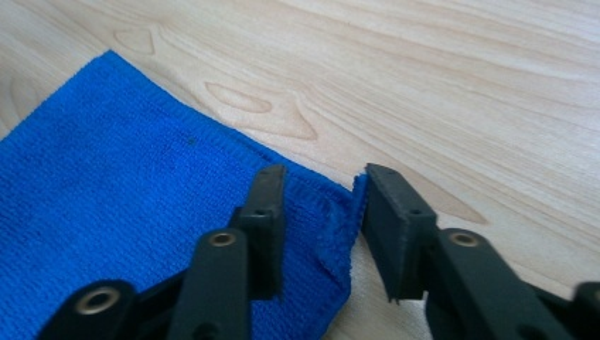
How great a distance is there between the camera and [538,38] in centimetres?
14.4

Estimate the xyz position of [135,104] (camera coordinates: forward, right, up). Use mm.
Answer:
(116, -62, 25)

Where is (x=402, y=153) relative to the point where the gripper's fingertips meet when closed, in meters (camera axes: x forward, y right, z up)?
(0.013, 0.033, 0.013)

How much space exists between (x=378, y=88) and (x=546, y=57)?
79 mm

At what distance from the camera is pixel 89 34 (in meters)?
0.169

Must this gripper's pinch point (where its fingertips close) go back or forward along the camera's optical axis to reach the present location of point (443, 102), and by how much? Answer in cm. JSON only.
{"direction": "forward", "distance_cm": 2.1}

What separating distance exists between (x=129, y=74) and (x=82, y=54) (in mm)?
67

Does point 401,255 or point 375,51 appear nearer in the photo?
point 401,255

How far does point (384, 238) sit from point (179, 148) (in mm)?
77

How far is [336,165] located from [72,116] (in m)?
0.099

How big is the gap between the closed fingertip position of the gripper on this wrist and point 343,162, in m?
0.019

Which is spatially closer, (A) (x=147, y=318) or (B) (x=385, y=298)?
(A) (x=147, y=318)

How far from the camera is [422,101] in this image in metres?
0.135

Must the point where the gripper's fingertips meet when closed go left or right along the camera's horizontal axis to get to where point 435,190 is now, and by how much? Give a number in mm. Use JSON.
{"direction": "right", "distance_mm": 43}

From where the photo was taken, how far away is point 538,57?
0.459 ft

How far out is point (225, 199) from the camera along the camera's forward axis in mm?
100

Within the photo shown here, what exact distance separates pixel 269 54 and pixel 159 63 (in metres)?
0.057

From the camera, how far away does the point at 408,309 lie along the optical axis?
0.102 m

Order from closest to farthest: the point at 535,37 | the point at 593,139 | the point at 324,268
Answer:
the point at 324,268 < the point at 593,139 < the point at 535,37

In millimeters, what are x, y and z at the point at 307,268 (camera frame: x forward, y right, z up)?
(88, 2, -28)

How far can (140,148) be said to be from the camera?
0.110 meters

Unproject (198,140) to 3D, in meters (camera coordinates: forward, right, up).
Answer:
(0.113, -0.037, 0.010)

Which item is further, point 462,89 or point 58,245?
point 462,89

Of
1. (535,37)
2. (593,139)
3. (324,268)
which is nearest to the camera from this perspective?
(324,268)

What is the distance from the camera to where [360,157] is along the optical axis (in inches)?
4.96

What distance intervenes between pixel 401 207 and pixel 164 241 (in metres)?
0.071

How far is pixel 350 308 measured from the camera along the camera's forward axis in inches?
3.90
